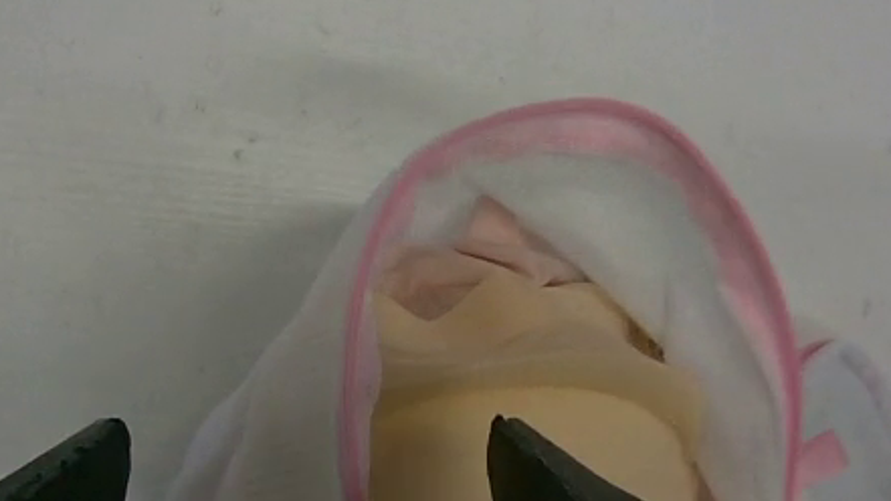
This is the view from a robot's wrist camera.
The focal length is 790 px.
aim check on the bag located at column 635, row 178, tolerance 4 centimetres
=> Nope.
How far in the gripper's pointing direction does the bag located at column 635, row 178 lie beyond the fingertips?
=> Depth-wise, along the approach, the bag located at column 635, row 178 lies in front of the fingers by 60 millimetres.
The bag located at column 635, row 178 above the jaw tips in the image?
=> Yep.
